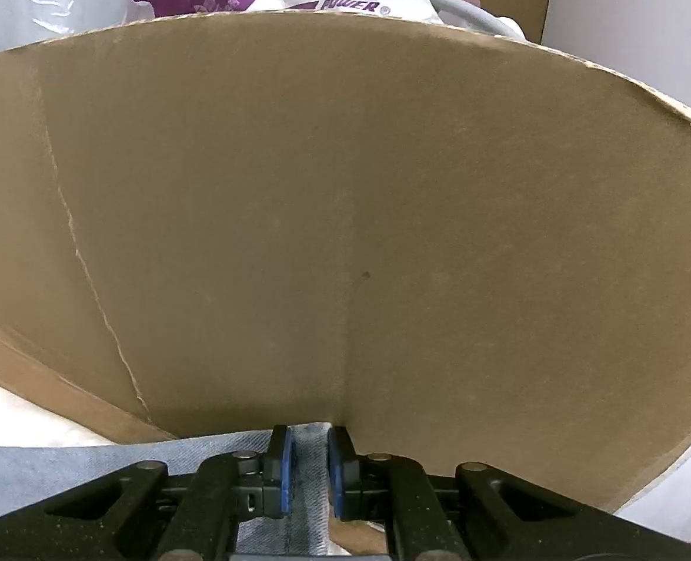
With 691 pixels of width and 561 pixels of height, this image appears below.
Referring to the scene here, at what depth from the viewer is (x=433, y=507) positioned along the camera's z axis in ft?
0.221

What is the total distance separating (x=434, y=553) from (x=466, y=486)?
0.079ft

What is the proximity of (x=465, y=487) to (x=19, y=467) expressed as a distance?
189mm

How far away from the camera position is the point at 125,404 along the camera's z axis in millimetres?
206

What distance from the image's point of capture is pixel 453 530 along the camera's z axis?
0.196 feet

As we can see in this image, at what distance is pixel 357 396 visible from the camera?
13.2 cm

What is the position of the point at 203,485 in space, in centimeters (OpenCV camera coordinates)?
(-2.7, 3.9, 7.2)

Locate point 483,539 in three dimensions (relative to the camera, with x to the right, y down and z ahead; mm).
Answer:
(25, 44, 62)

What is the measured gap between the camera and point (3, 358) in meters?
0.229

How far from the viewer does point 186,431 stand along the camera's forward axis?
0.635 ft

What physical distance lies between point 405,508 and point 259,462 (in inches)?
1.52

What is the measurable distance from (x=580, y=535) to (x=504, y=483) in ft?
0.073

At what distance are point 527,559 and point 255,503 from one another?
0.057m

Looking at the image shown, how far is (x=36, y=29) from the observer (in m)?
0.192

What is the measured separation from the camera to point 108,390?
204mm

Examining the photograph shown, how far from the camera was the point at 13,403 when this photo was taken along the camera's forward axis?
192 millimetres

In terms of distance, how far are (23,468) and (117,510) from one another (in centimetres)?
14.3

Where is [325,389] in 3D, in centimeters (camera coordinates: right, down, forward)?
(-0.6, 3.5, 13.6)
